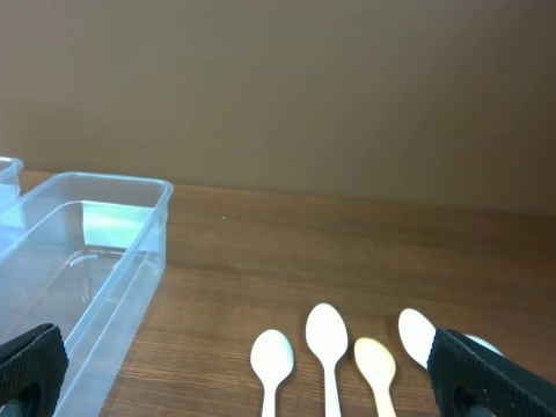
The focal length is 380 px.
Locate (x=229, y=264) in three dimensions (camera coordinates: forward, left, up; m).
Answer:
(0.437, 0.057, -0.066)

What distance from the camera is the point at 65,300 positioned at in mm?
351

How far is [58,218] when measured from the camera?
385 millimetres

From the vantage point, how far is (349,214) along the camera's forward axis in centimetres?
58.7

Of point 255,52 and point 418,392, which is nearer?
point 418,392

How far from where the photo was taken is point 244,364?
12.30 inches

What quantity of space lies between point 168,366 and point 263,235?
9.18 inches

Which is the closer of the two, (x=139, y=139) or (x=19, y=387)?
(x=19, y=387)

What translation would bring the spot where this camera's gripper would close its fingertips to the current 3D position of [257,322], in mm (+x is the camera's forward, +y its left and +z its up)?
(264, 12, -74)

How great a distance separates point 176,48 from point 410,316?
0.460 m

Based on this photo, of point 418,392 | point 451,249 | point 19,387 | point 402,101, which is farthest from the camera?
point 402,101

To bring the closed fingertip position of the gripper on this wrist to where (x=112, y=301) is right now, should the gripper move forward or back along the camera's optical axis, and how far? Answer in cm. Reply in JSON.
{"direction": "forward", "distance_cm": 15.9}

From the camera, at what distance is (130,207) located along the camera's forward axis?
0.397 metres

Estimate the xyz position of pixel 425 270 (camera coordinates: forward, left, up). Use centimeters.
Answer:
(47.2, -17.8, -7.5)

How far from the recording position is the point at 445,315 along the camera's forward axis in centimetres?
40.0

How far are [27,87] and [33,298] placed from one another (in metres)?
0.381

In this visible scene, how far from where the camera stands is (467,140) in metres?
0.596

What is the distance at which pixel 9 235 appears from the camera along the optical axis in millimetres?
326

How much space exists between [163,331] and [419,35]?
1.623ft

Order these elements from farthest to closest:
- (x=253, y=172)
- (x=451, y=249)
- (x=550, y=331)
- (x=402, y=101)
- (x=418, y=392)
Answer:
(x=253, y=172) > (x=402, y=101) > (x=451, y=249) > (x=550, y=331) > (x=418, y=392)

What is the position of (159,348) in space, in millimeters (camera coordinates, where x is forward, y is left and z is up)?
(315, 102, -120)

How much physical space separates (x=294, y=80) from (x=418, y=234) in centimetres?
28.5

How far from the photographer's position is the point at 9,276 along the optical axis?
33.9 cm

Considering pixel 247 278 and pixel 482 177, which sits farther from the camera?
pixel 482 177

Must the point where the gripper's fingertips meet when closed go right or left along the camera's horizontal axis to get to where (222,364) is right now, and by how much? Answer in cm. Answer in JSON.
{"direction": "left", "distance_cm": 3.8}

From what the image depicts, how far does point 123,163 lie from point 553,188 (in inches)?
27.58

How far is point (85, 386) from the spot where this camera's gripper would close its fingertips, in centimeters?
19.1
